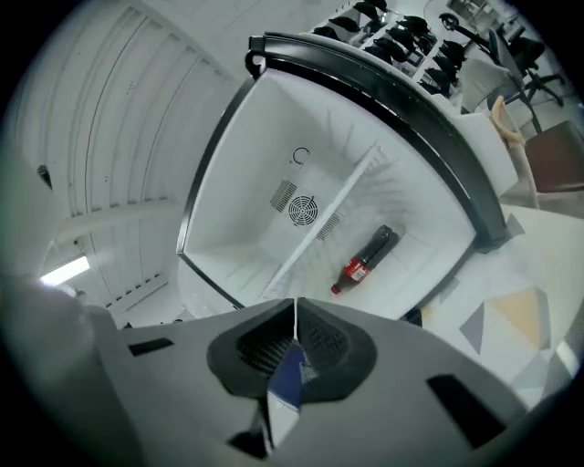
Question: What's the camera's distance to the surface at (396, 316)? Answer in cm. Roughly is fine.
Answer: 19

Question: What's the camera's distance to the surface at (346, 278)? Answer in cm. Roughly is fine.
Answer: 36

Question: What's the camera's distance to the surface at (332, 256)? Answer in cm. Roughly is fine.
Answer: 39

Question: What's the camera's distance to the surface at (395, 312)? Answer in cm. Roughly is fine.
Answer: 20

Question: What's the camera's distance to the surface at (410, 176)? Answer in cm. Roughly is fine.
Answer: 16

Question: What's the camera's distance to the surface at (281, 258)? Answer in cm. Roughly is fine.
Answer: 42

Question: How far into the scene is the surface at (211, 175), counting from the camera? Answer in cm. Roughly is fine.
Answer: 20

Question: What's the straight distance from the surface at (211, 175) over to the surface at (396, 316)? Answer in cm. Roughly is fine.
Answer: 40

